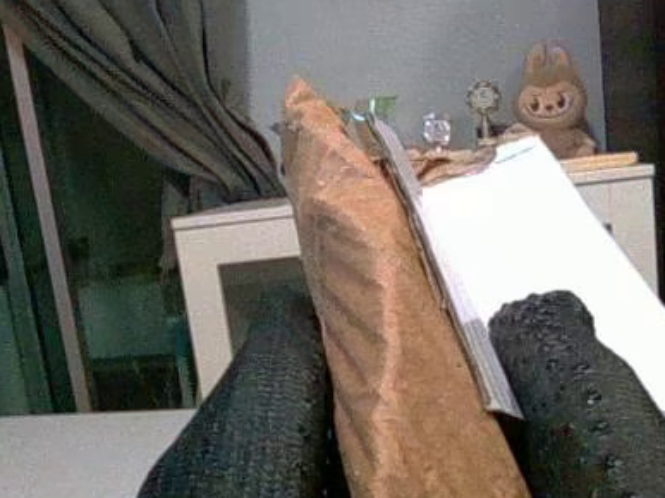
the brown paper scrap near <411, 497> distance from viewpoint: 58 millimeters
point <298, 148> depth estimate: 93 millimeters
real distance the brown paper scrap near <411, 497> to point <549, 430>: 16 millimeters
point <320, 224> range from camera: 79 millimeters
